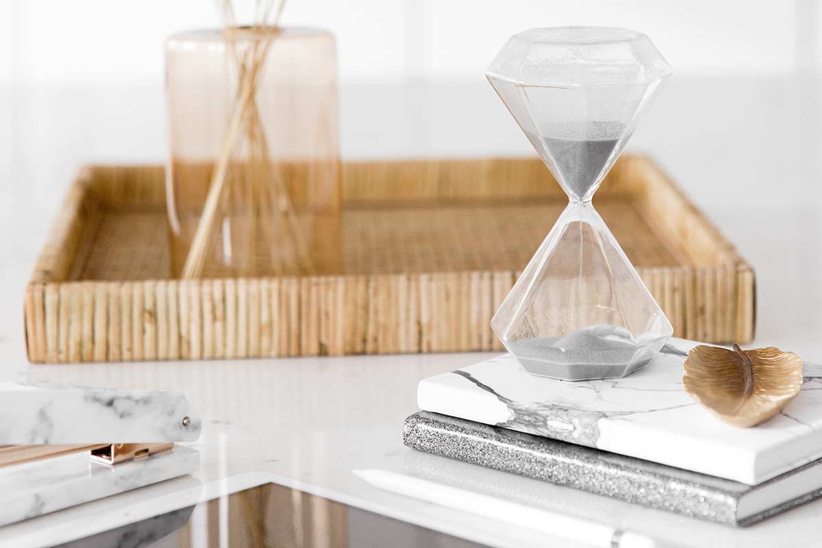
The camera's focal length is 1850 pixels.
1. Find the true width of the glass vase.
The estimated width of the glass vase is 9.4 cm.
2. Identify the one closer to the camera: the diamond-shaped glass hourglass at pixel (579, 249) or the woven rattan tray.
Comparing how far the diamond-shaped glass hourglass at pixel (579, 249) and the woven rattan tray are from the camera, the nearer is the diamond-shaped glass hourglass.
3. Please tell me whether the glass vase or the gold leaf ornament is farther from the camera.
When the glass vase and the gold leaf ornament are compared by camera distance, the farther is the glass vase.
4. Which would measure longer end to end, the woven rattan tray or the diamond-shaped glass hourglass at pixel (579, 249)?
Between the woven rattan tray and the diamond-shaped glass hourglass at pixel (579, 249), the one that would be longer end to end is the woven rattan tray.
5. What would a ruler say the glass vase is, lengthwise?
From one end to the other, the glass vase is roughly 14.1 cm.
